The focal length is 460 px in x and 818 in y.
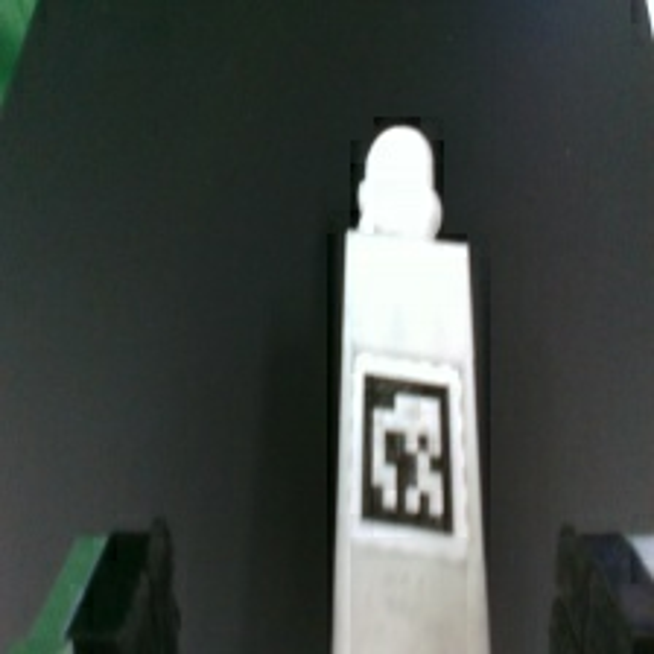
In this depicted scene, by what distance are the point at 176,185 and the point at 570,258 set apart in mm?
134

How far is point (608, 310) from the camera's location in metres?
0.149

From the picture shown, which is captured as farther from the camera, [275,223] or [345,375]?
[275,223]

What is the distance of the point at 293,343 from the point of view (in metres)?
0.144

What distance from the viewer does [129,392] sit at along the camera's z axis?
0.454ft

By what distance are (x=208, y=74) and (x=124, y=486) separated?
0.297 ft

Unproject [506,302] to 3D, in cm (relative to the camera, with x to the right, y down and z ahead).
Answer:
(5.6, -0.4, 14.9)

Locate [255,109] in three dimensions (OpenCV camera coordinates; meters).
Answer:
(-0.028, -0.044, 0.170)

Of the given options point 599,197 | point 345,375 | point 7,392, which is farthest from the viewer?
point 599,197

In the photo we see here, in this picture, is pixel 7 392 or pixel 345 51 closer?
pixel 7 392

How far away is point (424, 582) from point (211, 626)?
0.059m

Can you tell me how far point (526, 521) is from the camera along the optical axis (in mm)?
130

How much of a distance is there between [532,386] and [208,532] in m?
0.098

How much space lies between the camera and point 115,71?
17.4 cm

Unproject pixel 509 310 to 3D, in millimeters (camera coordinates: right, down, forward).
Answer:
(57, -2, 148)

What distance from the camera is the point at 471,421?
105mm

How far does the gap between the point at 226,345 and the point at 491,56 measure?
0.119 meters

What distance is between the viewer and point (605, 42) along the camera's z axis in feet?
0.599

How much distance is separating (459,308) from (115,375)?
0.101 meters

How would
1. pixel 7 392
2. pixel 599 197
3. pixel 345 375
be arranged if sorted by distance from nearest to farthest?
pixel 345 375
pixel 7 392
pixel 599 197

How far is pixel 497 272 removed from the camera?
0.152m

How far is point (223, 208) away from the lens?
15.7 centimetres

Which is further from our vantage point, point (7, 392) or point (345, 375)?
point (7, 392)
